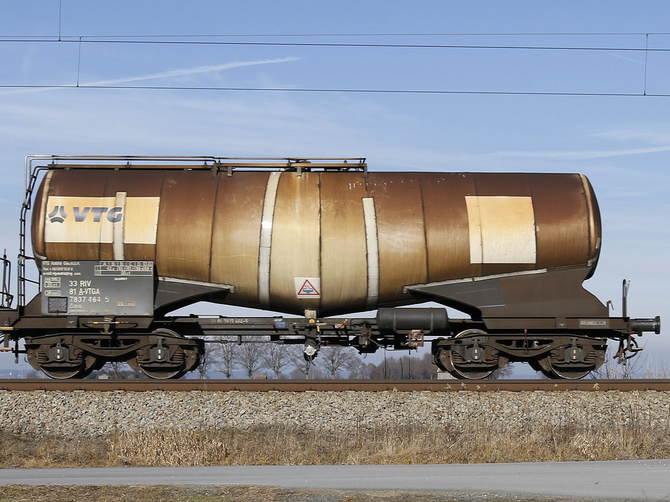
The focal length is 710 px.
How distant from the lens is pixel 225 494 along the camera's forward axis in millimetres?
7453

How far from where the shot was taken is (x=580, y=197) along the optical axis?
1557 centimetres

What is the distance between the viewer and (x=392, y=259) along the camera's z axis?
14945mm

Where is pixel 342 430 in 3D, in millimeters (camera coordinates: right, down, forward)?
(130, 3019, 11889)

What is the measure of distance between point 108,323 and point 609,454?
9.68 metres

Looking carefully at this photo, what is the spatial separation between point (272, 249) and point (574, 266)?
21.3 ft

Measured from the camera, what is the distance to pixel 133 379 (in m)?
14.2

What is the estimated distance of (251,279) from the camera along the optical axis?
14.9 metres

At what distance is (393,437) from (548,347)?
5860mm

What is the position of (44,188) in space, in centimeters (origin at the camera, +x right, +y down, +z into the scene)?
(-625, -134, 1512)

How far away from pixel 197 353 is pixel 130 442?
490cm

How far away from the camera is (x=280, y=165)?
1569cm

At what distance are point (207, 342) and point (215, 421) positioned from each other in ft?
10.8

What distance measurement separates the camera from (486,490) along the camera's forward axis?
7769 millimetres

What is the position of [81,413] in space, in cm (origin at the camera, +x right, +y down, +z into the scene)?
(-443, 284, 1230)

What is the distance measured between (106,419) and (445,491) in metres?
6.75

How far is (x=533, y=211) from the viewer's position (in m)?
15.3

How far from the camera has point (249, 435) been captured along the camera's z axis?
11.5 metres
